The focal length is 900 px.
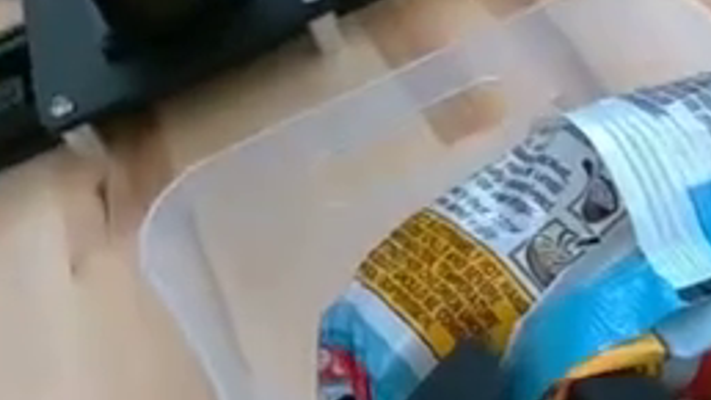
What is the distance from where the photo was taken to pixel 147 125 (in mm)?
375

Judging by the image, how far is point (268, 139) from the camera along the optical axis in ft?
1.135

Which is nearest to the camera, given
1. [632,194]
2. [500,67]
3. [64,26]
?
[632,194]

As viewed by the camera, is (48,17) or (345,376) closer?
(345,376)

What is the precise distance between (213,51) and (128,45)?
0.039m

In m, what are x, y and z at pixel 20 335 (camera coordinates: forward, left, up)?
(0.315, 0.113, -0.046)

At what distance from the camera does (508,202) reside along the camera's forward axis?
0.389ft

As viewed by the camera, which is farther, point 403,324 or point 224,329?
point 224,329

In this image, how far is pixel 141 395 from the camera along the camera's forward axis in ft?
0.923

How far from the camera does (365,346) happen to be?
0.117 m

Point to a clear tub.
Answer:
(235, 255)

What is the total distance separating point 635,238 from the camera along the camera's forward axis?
0.353ft

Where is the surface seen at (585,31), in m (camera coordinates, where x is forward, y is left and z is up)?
(0.336, -0.089, 0.064)

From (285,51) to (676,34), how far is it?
16.0 cm

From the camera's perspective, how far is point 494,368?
0.309ft

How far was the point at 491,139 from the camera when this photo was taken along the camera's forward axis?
0.311 metres

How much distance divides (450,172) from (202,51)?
11.8 centimetres

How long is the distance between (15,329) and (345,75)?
15.3 cm
